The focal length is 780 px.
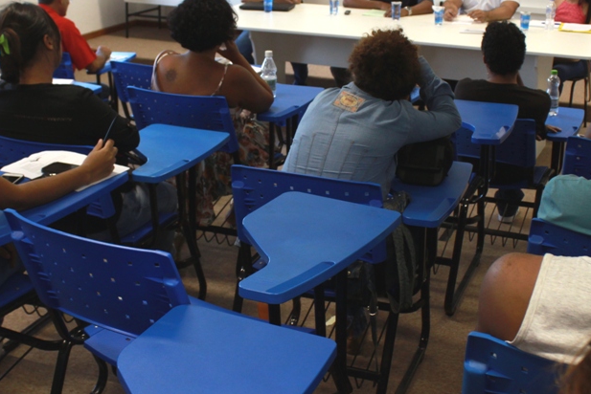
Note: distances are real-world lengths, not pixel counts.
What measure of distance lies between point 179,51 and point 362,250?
246 inches

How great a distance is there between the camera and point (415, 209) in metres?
2.26

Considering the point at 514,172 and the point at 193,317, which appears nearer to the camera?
the point at 193,317

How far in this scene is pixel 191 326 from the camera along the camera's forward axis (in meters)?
1.36

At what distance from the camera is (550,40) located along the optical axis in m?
4.72

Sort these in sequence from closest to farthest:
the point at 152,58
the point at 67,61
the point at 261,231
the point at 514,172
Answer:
the point at 261,231 < the point at 514,172 < the point at 67,61 < the point at 152,58

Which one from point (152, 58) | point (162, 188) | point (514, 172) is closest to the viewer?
point (162, 188)

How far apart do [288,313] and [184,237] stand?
0.67 m

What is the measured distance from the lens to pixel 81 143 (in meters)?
2.53

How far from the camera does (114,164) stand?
88.5 inches

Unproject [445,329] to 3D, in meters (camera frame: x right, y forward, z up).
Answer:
(0.54, 2.85, -0.48)

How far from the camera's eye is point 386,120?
2329 millimetres

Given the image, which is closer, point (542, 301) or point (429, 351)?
point (542, 301)

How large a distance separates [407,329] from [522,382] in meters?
1.63

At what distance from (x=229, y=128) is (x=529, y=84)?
94.2 inches

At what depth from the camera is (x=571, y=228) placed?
1.92 m

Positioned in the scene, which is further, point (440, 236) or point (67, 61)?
point (67, 61)

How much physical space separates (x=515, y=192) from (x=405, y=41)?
4.83 feet

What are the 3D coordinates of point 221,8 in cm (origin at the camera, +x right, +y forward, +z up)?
(-31, 322, 78)

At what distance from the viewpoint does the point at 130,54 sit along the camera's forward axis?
15.7ft

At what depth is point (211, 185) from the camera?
3.19 m

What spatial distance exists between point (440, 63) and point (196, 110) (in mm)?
2391

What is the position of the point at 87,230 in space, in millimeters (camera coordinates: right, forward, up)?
(-662, 2505, -108)
